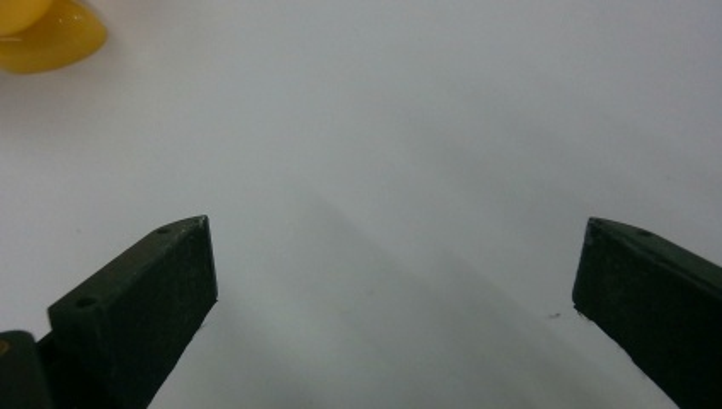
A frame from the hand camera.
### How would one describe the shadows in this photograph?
Soft and faint

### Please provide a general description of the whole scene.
The photograph shows a mostly empty, pale surface viewed between two dark gripper jaws, one on the left and one on the right. A glossy, rounded yellow object is partly visible in the upper-left corner. A few small dark specks and soft shadows appear on the surface.

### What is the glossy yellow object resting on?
A plain whitish surface

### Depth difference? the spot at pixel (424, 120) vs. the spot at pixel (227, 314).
0.034 m.

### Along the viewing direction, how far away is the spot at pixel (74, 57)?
0.173 m.

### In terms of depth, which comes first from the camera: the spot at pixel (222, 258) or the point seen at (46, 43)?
The spot at pixel (222, 258).

